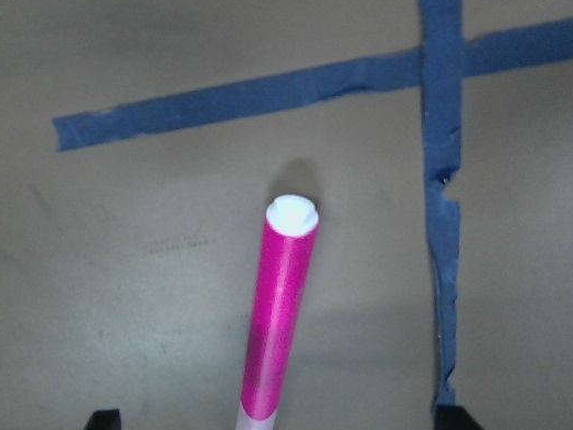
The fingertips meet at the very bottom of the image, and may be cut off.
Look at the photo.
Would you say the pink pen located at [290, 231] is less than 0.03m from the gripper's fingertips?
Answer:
no
